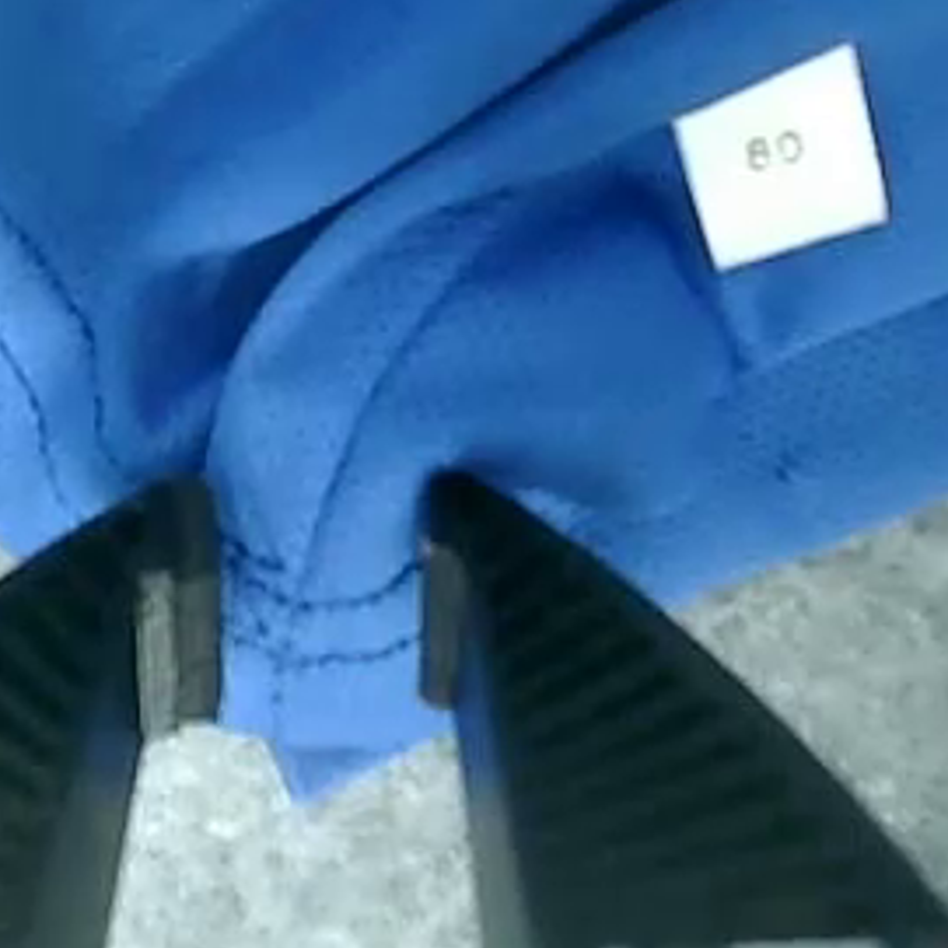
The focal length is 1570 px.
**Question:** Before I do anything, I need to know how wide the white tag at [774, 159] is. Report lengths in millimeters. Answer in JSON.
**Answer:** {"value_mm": 15}

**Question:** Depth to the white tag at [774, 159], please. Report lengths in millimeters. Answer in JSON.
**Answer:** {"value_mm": 128}

